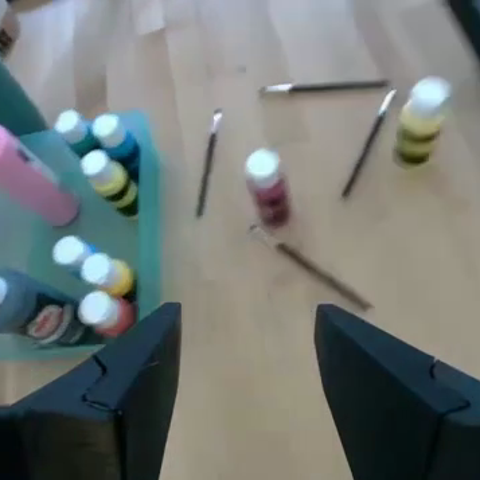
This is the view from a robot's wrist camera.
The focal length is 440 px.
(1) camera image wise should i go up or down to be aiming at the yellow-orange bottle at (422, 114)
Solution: Go up.
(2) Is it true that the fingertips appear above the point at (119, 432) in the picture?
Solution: Yes.
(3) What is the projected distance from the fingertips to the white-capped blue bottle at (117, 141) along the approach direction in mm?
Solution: Roughly 348 mm.
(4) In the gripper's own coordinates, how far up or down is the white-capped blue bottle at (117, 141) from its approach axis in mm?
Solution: Jog 5 mm up.
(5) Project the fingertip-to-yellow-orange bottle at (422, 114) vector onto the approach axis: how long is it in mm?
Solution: Around 275 mm forward.
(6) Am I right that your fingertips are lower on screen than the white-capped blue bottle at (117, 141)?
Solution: Yes.
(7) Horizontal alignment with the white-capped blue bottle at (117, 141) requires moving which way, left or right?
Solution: Should be left.
